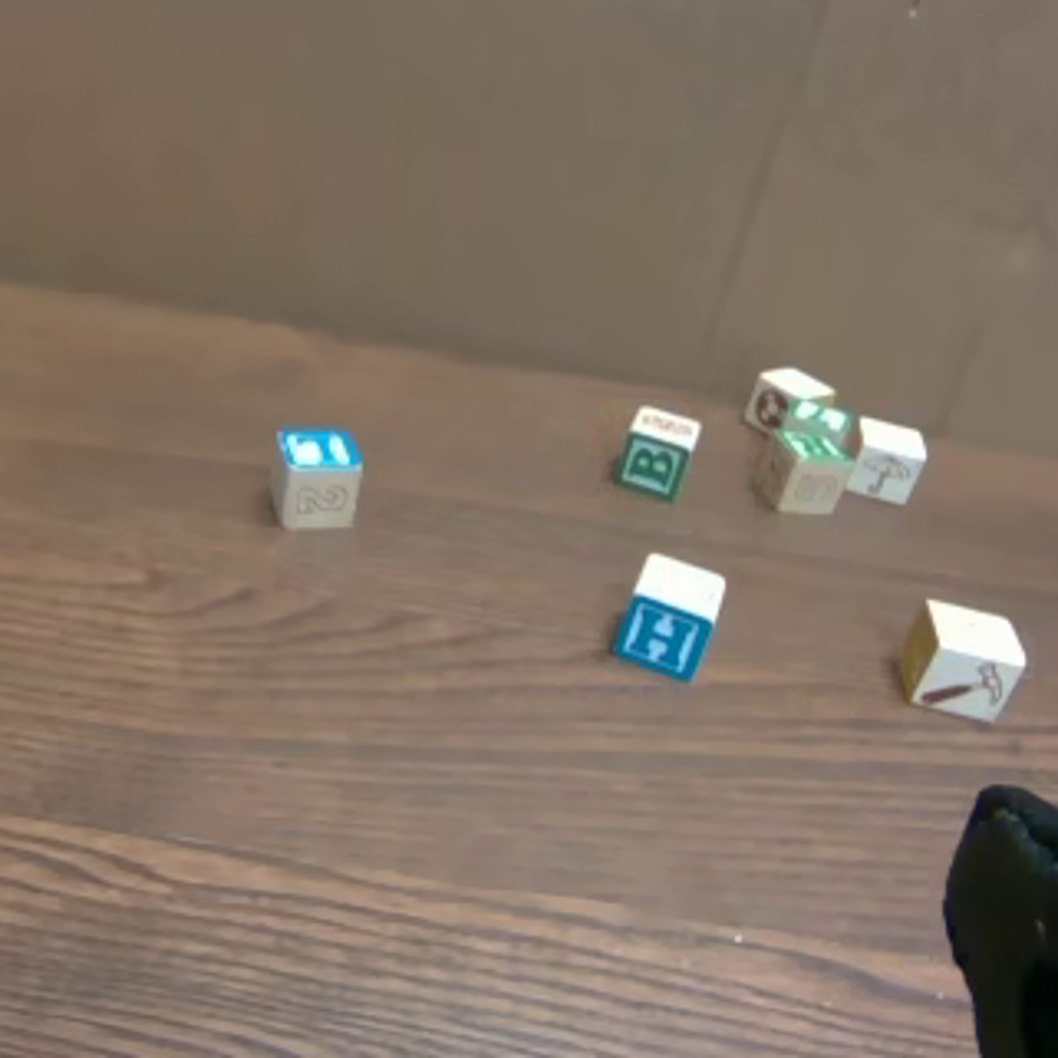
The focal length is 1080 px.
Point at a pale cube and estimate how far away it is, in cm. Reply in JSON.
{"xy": [964, 660], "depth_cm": 38.6}
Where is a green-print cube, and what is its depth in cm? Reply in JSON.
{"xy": [664, 433], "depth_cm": 50.6}
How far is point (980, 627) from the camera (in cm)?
40.0
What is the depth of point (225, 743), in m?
0.33
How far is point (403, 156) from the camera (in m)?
0.58
